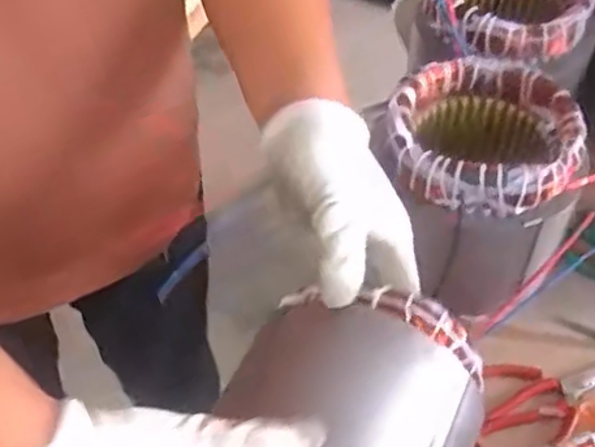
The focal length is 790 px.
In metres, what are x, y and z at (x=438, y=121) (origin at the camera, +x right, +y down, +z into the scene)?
(0.111, -0.078, 0.627)

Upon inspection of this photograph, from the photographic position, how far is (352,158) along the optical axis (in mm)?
486

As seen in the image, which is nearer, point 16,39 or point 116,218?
point 16,39

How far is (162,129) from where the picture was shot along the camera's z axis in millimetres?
645

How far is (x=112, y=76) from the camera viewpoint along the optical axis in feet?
1.971

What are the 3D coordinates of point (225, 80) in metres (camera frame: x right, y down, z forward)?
(-0.190, -0.379, 2.199)

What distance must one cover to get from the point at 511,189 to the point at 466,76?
0.126 meters

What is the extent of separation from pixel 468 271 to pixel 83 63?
31.7 cm

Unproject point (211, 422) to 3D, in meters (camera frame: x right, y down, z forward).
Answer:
(-0.044, 0.102, 0.393)

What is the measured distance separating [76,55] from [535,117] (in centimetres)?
34.0

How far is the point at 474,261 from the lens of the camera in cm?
57.4

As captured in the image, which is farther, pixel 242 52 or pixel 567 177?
pixel 242 52

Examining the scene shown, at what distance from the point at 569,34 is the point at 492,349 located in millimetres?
261

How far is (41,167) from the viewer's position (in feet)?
2.027

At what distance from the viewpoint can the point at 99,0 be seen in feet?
1.853

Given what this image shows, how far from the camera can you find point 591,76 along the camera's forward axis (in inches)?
28.60

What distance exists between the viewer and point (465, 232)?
1.819 feet

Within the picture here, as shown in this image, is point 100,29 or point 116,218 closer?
point 100,29

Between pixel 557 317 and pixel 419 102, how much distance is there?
0.210 meters

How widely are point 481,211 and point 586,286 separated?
16.0 cm

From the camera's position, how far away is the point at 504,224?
54.8 centimetres
